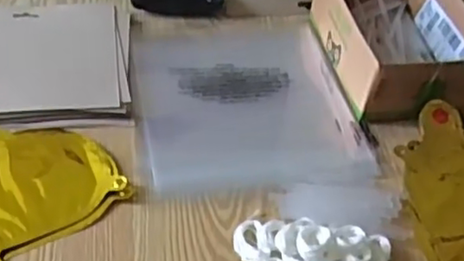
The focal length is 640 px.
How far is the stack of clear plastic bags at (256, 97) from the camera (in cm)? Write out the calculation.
Edges: (138, 140), (367, 140)
Physical size ≈ 23.0 cm
Size in the image = 367 - 138 = 229 px
Depth = focal length · physical size / size in the image = 640 · 23.0 / 229 = 64.3 cm
